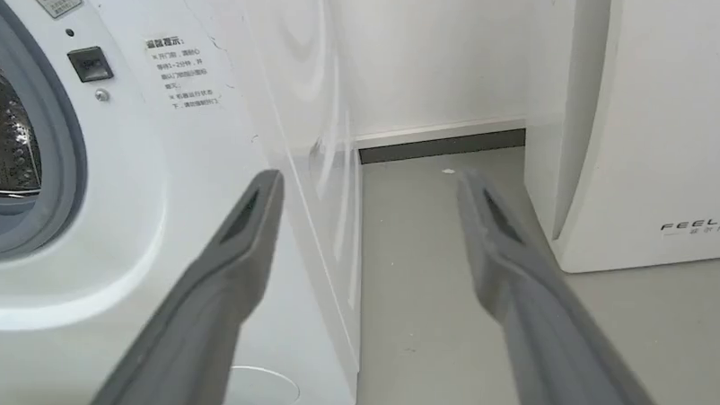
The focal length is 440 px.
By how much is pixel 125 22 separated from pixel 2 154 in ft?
1.381

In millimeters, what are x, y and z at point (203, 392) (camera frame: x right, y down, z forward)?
(-23, 27, 66)

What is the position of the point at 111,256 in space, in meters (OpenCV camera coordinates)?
(-0.225, 0.048, 0.404)

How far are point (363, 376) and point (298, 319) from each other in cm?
22.0

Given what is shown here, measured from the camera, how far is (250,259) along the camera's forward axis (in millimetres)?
86

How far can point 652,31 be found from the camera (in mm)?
384

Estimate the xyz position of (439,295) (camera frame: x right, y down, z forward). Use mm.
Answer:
(119, 138, 677)

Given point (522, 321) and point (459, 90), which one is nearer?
point (522, 321)

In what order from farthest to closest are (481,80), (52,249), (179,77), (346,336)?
(481,80)
(346,336)
(52,249)
(179,77)

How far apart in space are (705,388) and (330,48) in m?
0.651

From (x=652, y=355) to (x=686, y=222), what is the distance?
0.566ft

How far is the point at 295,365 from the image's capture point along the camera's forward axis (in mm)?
484

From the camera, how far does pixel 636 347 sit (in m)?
0.566

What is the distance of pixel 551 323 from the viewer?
0.245 feet

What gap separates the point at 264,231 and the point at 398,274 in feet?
2.096

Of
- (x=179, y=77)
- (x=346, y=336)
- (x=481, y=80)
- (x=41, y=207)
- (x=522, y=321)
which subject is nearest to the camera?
(x=522, y=321)

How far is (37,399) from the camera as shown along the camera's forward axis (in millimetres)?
563

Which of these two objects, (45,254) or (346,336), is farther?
(346,336)

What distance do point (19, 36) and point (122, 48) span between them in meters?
0.083

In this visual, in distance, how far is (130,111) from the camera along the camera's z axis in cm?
30.2

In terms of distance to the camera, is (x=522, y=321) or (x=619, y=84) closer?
(x=522, y=321)

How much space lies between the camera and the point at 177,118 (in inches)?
11.09

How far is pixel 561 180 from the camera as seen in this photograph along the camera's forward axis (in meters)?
0.574
